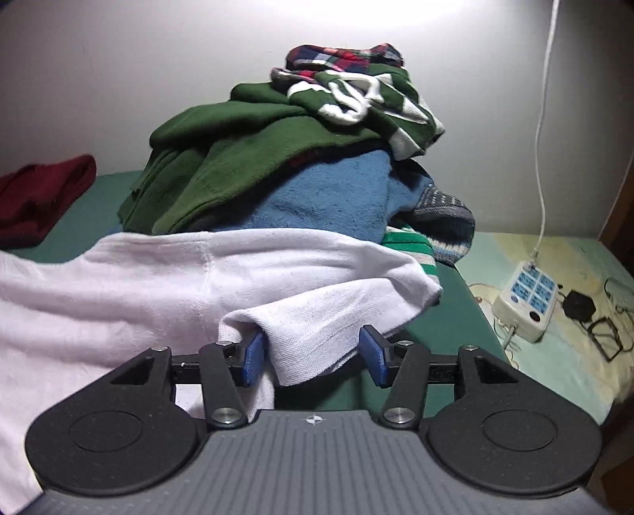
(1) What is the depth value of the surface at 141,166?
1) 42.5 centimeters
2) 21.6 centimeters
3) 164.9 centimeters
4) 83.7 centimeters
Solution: 1) 42.5 centimeters
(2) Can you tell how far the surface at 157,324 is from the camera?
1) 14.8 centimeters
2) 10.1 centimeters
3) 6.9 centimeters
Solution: 1) 14.8 centimeters
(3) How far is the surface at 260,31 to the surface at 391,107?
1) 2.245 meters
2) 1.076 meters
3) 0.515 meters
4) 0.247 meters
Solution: 4) 0.247 meters
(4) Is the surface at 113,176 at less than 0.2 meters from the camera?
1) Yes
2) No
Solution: 2) No
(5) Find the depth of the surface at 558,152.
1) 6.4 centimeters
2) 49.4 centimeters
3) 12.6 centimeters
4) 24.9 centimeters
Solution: 2) 49.4 centimeters
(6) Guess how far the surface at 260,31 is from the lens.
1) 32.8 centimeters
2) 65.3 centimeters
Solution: 1) 32.8 centimeters
